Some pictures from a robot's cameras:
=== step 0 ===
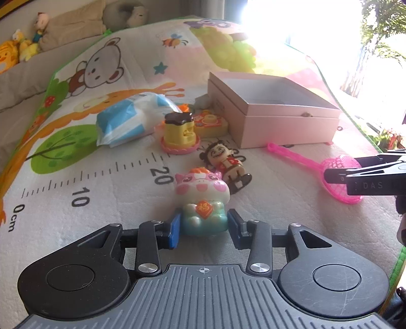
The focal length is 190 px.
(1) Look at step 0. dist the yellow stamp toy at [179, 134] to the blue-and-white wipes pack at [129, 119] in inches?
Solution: about 2.8 inches
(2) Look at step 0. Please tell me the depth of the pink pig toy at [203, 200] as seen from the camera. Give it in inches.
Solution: about 5.3 inches
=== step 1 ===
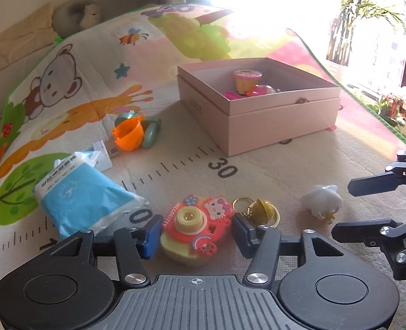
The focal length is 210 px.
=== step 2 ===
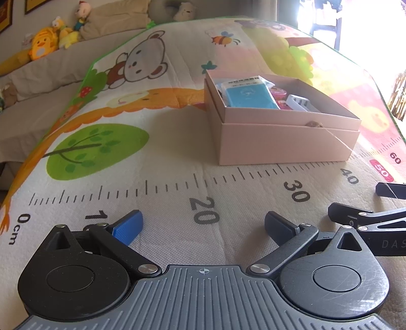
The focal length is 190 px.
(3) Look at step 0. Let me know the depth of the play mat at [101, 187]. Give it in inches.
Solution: about 7.7 inches
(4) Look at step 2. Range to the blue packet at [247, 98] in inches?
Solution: about 9.0 inches
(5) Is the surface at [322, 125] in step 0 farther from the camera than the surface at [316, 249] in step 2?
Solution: yes
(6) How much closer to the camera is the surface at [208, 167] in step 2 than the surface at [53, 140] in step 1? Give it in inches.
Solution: 3.3 inches
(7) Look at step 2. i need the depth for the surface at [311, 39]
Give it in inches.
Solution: about 17.0 inches
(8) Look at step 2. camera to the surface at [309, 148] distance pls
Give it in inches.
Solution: about 8.0 inches
